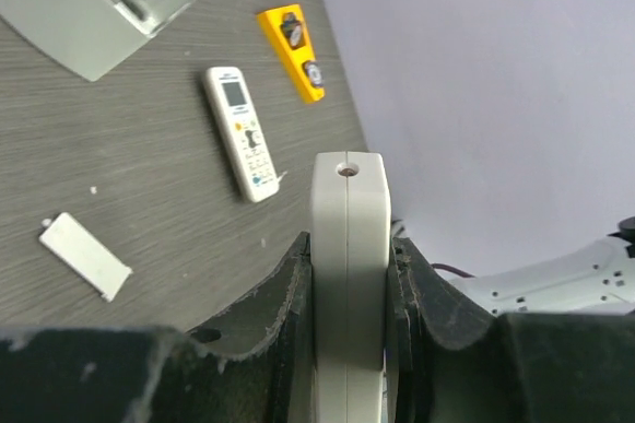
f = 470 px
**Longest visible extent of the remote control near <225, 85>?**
Roughly 0.130 m at its longest.

